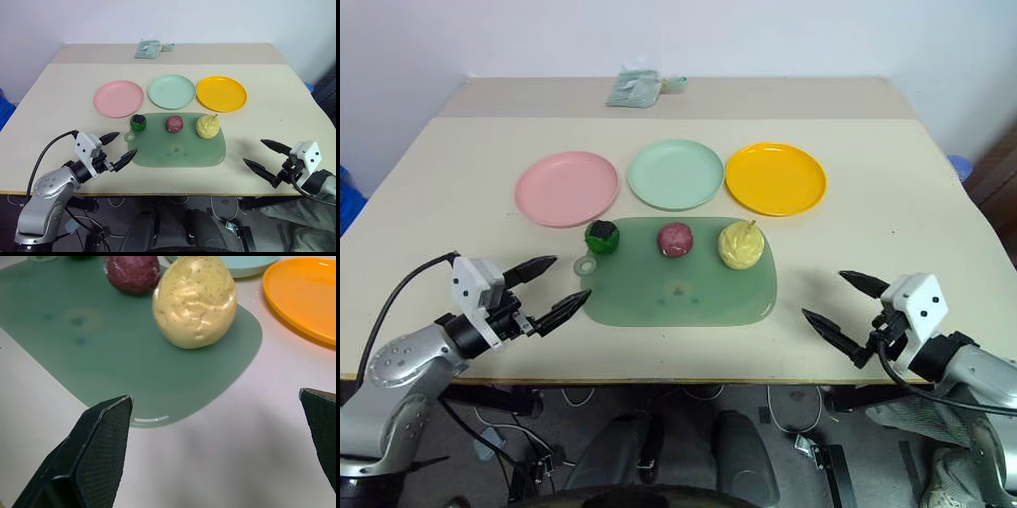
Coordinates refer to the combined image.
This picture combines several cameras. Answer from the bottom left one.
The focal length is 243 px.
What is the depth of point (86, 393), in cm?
19.5
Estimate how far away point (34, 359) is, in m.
0.214
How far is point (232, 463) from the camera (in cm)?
16.8
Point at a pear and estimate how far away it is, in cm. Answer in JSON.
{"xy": [194, 300], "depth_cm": 18.3}
